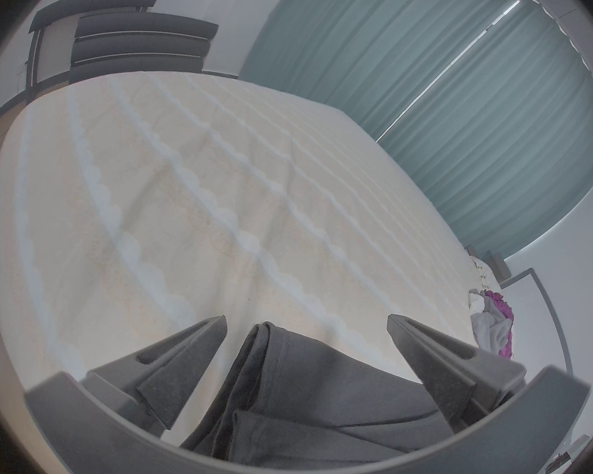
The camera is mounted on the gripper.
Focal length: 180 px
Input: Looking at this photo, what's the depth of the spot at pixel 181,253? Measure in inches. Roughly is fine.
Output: 5 inches
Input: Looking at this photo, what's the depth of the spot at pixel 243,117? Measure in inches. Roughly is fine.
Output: 11 inches
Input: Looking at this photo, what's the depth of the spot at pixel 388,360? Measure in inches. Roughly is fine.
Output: 6 inches
